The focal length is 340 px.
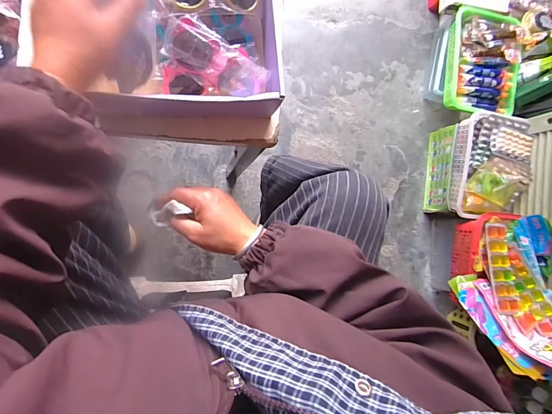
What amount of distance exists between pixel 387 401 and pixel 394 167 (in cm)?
85.8

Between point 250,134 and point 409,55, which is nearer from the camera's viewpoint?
point 250,134

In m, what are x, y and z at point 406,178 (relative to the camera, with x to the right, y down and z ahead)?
(0.380, -0.082, 0.987)

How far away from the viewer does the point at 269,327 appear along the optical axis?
296 millimetres

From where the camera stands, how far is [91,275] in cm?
43.5

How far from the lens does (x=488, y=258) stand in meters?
0.793

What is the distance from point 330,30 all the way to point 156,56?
67.5 cm

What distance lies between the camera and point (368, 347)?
26.7 centimetres

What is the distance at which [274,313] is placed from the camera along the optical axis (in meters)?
0.310

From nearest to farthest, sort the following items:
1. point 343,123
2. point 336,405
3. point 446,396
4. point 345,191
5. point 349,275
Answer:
point 336,405, point 446,396, point 349,275, point 345,191, point 343,123

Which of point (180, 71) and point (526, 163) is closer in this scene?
point (180, 71)

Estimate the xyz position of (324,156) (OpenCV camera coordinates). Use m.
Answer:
(0.137, -0.143, 0.953)

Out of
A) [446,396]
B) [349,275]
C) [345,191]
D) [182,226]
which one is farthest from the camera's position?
[345,191]

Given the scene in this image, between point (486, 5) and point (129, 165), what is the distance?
3.432 feet

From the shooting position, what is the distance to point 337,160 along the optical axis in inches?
37.50

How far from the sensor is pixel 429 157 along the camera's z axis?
1.006 m

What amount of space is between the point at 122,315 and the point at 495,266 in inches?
31.39

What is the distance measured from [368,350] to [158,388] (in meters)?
0.156

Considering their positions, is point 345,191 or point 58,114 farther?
point 345,191

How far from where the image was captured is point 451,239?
0.919 meters

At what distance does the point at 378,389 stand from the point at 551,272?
831mm

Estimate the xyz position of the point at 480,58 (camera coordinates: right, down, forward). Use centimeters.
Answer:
(54.0, -39.4, 89.9)

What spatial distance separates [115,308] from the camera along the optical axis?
44.7 cm
